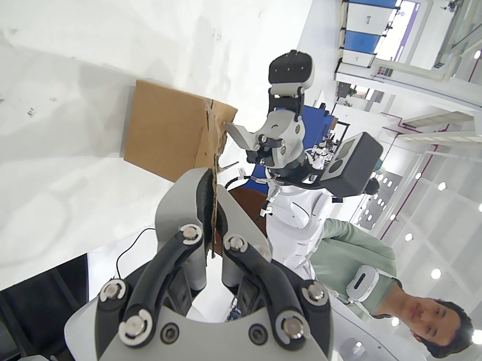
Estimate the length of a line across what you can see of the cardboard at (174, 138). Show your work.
Physical span ≈ 7.9 cm
Edges: (164, 177), (187, 92)
Apparent span = √((187 - 164)² + (177 - 92)²) = 88 px
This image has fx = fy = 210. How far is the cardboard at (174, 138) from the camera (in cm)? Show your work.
Distance = focal length · physical span / apparent span = 210 · 7.9 / 88 = 18.9 cm
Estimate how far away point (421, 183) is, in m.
5.664
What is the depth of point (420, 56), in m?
4.564
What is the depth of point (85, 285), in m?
0.678
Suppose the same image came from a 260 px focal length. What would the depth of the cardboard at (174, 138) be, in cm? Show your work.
Distance = focal length · physical span / apparent span = 260 · 7.9 / 88 = 23.3 cm
